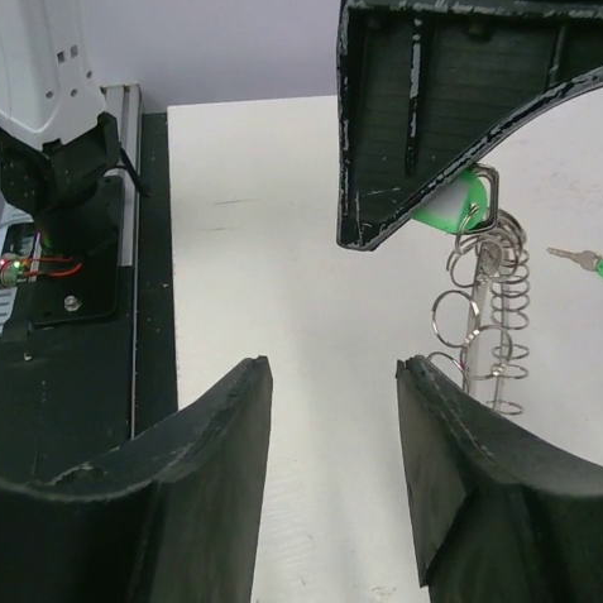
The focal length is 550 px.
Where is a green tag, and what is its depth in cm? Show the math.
Position in the image: (443, 210)
Edges: (431, 227), (485, 186)
Span in the image = √((485 − 431)² + (227 − 186)²) = 68 px
Actual span ≈ 2.2 cm
Distance from the camera = focal length × actual span / span in the image = 550 × 2.2 / 68 = 17.8 cm
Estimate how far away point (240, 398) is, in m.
0.11
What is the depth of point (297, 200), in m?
0.58
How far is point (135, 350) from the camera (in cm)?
44.3
